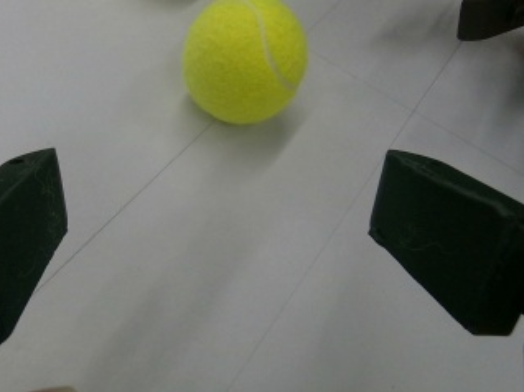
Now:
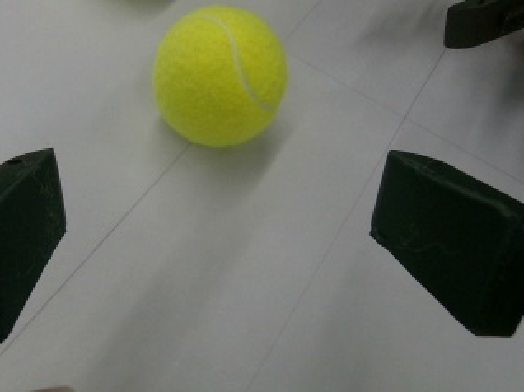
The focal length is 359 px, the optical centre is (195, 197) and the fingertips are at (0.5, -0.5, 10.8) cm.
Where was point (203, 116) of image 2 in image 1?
[230, 89]
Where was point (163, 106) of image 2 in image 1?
[192, 81]
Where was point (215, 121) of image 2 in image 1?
[240, 93]
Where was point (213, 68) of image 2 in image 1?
[242, 44]
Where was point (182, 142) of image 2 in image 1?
[205, 119]
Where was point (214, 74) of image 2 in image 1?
[242, 50]
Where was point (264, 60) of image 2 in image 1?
[288, 40]
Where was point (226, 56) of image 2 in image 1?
[254, 34]
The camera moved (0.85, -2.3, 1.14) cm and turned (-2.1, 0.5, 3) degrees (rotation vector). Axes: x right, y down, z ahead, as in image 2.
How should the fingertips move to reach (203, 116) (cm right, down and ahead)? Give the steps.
Match in image 1: (230, 89)
Lens distortion: small
With the camera's turn undone = (230, 89) rotated by (2.1, -0.5, -3) degrees = (221, 73)
Parallax in y = 73 - 116 = -43 px
Pixels from centre = 73 - 197 = -124 px
Depth = (focal length * move down - pixels from centre * move ahead) / parallax = (359 * (-2.3) - (-124) * 1.14) / (-43) = (-825.7 - (-141.36)) / (-43) = -684.34 / (-43) = 15.9 cm
Right of the camera = (x - centre x) * depth / focal length = (203 - 195) * 15.9 / 359 = 0.4 cm
Down from the camera = (y - centre y) * depth / focal length = (116 - 197) * 15.9 / 359 = -3.6 cm
From the fingertips = (right, down, depth) - fingertips = (0.4, -3.6, 15.9) - (0.5, -0.5, 10.8) = (-0.1, -3.1, 5.1) cm
Between the fingers? no
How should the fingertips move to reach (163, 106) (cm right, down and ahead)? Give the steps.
Match in image 1: (192, 81)
Lens distortion: small
With the camera's turn undone = (192, 81) rotated by (2.1, -0.5, -3) degrees = (182, 67)
Parallax in y = 67 - 106 = -39 px
Pixels from centre = 67 - 197 = -130 px
Depth = (focal length * move down - pixels from centre * move ahead) / parallax = (359 * (-2.3) - (-130) * 1.14) / (-39) = (-825.7 - (-148.2)) / (-39) = -677.5 / (-39) = 17.4 cm
Right of the camera = (x - centre x) * depth / focal length = (163 - 195) * 17.4 / 359 = -1.6 cm
Down from the camera = (y - centre y) * depth / focal length = (106 - 197) * 17.4 / 359 = -4.4 cm
From the fingertips = (right, down, depth) - fingertips = (-1.6, -4.4, 17.4) - (0.5, -0.5, 10.8) = (-2.1, -3.9, 6.6) cm
Between the fingers? no
